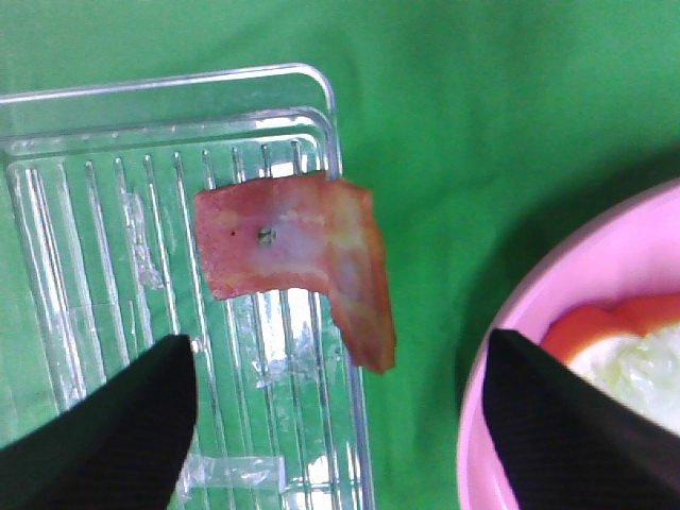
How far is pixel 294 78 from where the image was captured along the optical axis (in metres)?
0.187

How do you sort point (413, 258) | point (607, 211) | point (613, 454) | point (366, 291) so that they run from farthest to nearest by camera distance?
1. point (413, 258)
2. point (607, 211)
3. point (366, 291)
4. point (613, 454)

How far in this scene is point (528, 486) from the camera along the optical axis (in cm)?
9.9

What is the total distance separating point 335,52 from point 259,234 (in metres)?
0.071

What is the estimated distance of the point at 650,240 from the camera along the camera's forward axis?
0.596 feet

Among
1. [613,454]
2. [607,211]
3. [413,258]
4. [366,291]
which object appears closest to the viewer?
[613,454]

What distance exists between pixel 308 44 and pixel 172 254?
0.093 metres

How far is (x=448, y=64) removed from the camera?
184mm

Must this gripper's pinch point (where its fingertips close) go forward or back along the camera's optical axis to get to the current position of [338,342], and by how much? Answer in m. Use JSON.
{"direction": "forward", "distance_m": 0.084}

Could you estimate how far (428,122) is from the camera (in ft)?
0.616

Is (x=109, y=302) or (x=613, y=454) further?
(x=109, y=302)

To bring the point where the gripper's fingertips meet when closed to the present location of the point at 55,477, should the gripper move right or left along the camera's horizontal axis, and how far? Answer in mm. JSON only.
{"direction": "left", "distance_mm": 35}

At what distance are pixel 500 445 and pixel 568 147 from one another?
0.117 metres

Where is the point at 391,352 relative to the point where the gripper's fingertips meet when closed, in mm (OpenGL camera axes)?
(12, 5, 2)

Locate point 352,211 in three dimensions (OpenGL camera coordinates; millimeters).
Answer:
(3, 4, -117)

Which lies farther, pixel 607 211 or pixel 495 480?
pixel 495 480

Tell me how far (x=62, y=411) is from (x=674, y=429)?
229 millimetres

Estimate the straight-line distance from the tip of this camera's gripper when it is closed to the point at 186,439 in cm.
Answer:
3.5

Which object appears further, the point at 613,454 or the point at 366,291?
the point at 366,291

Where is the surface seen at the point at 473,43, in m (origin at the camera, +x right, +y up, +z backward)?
(0.047, 0.065, -0.182)

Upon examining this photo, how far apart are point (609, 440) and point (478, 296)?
0.126 meters

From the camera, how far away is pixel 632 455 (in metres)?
0.071

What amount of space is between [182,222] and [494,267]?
119mm

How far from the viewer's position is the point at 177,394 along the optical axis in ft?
0.351

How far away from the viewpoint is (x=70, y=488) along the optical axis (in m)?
0.066

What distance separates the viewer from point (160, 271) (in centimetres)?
20.3

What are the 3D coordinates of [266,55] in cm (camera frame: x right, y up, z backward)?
(-2.5, 6.2, -18.6)
